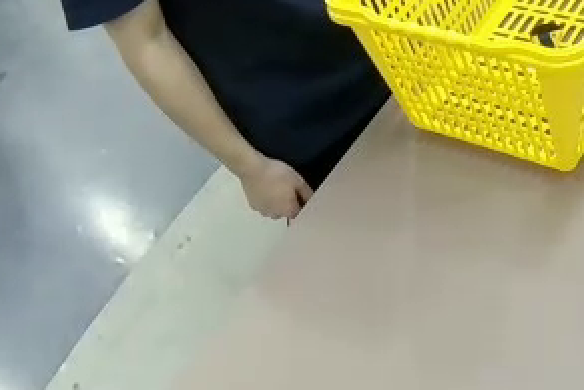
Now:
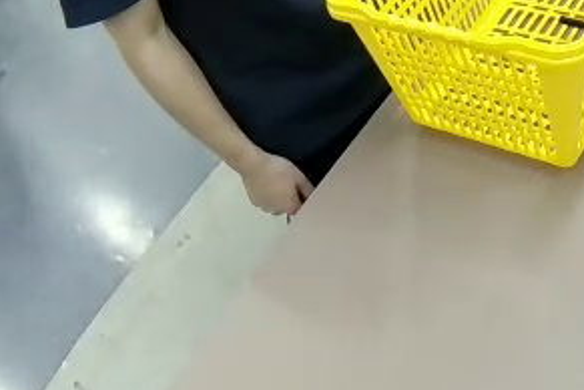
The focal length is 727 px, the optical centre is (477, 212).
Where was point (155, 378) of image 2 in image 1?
[154, 381]
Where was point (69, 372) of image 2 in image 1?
[68, 374]
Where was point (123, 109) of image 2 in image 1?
[123, 111]
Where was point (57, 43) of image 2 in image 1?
[57, 45]
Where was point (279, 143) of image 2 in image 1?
[279, 147]
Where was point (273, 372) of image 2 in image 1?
[273, 375]
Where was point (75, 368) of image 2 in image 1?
[74, 370]
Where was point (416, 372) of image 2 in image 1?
[415, 375]
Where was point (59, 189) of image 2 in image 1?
[59, 191]
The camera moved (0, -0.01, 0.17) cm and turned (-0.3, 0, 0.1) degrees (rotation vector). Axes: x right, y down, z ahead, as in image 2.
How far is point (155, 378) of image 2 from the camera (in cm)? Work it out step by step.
Match in image 1: (154, 381)
Lens distortion: too large to triangulate
Depth ≈ 167.1 cm
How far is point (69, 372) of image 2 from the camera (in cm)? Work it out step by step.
Match in image 1: (68, 374)
Lens distortion: too large to triangulate
Depth ≈ 171.6 cm
